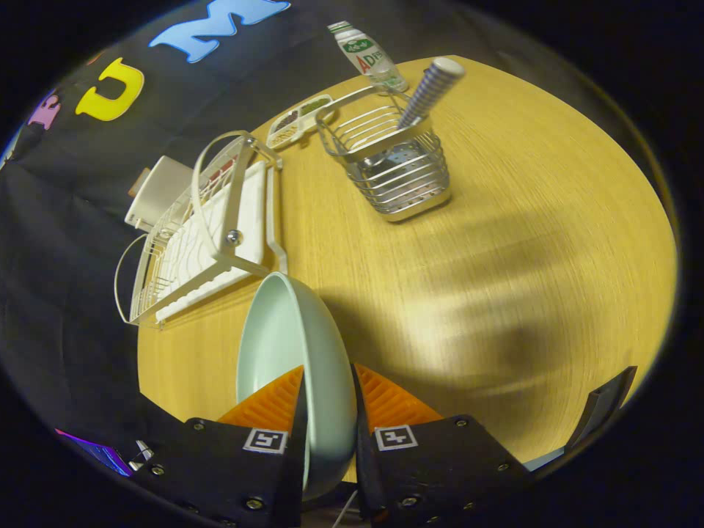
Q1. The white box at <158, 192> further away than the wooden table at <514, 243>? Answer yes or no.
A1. yes

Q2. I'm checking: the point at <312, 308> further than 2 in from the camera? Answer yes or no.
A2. yes

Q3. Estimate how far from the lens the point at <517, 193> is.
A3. 0.164 m or so.

